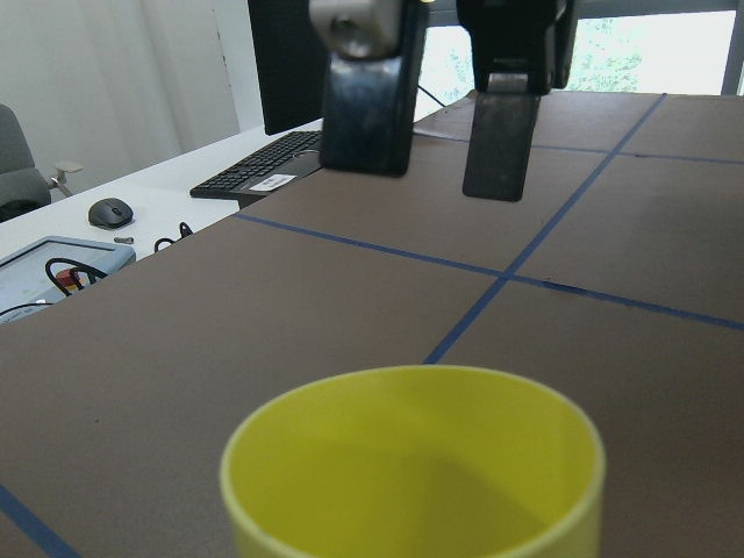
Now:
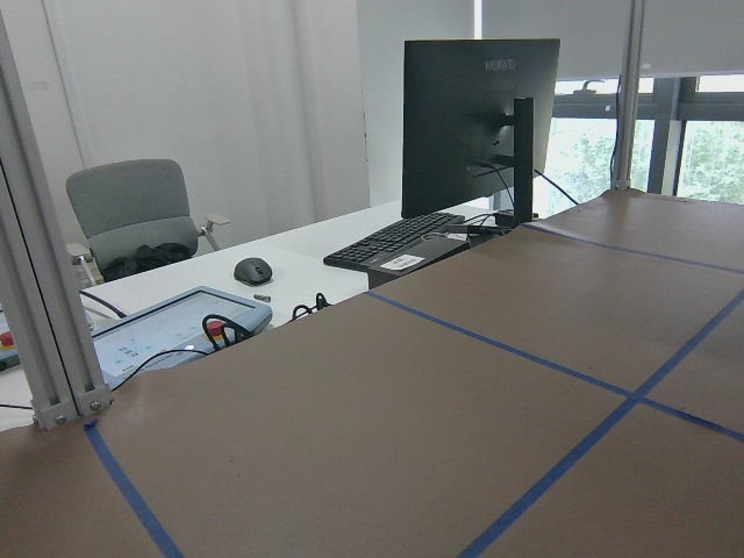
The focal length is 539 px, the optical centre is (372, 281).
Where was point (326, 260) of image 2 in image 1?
[192, 193]
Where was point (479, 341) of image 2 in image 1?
[353, 246]
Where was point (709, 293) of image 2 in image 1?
[568, 173]
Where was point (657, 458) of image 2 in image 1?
[527, 327]
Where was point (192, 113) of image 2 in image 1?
[16, 47]
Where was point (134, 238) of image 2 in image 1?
out of view
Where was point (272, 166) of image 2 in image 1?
[125, 102]
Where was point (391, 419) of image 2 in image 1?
[265, 335]
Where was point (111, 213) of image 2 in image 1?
out of view
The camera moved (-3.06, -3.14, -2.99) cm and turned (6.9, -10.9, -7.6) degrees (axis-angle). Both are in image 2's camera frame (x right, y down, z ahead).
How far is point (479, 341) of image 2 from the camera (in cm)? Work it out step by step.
Match in image 1: (353, 246)
Lens distortion: small
With the camera's turn undone = (353, 246) rotated by (-6.9, 10.9, 7.6) degrees = (457, 316)
Disparity in y = 316 - 341 = -25 px
Pixels from centre = 316 - 281 = 35 px
Depth = (focal length * move down - pixels from centre * move ahead) / disparity = (539 * (-3.14) - 35 * (-2.99)) / (-25) = (-1692.46 - (-104.65)) / (-25) = -1587.81 / (-25) = 63.5 cm
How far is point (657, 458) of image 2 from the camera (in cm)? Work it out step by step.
Match in image 1: (527, 327)
Lens distortion: small
With the camera's turn undone = (527, 327) rotated by (-6.9, 10.9, 7.6) degrees = (637, 429)
Disparity in y = 429 - 458 = -29 px
Pixels from centre = 429 - 281 = 148 px
Depth = (focal length * move down - pixels from centre * move ahead) / disparity = (539 * (-3.14) - 148 * (-2.99)) / (-29) = (-1692.46 - (-442.52)) / (-29) = -1249.94 / (-29) = 43.1 cm
